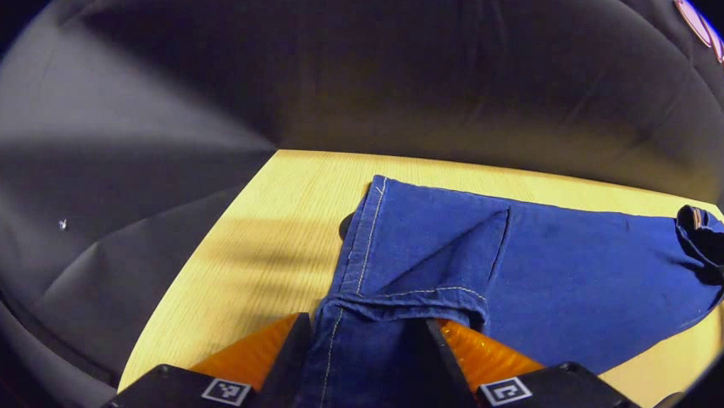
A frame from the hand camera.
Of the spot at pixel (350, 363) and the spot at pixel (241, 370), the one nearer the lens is the spot at pixel (241, 370).
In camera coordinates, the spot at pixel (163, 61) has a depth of 17cm.
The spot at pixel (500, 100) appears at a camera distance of 21cm.
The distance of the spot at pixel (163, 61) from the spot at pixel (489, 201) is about 35cm.
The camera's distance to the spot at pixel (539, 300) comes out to 16cm.
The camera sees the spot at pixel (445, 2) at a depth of 14cm.
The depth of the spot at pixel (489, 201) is 23cm.
